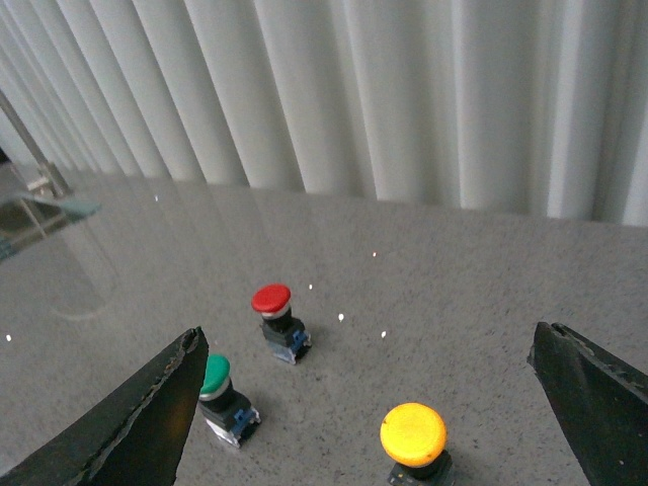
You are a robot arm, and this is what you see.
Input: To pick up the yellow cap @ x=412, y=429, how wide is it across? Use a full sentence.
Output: A gripper closing on the yellow cap @ x=412, y=429 needs an opening of about 3.6 cm.
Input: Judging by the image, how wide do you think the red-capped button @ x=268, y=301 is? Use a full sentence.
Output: The estimated width of the red-capped button @ x=268, y=301 is 3.5 cm.
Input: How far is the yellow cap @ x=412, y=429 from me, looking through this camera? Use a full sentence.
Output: Seen from the camera, the yellow cap @ x=412, y=429 lies at a depth of 23.5 cm.
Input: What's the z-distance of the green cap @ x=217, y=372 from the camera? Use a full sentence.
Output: In camera coordinates, the green cap @ x=217, y=372 has a depth of 30.8 cm.
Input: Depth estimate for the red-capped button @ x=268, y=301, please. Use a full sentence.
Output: Looking through the camera, the red-capped button @ x=268, y=301 is about 36.7 cm away.
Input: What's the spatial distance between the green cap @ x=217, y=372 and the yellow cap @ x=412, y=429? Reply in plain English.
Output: Straight-line distance, the green cap @ x=217, y=372 to the yellow cap @ x=412, y=429: 15.3 cm.
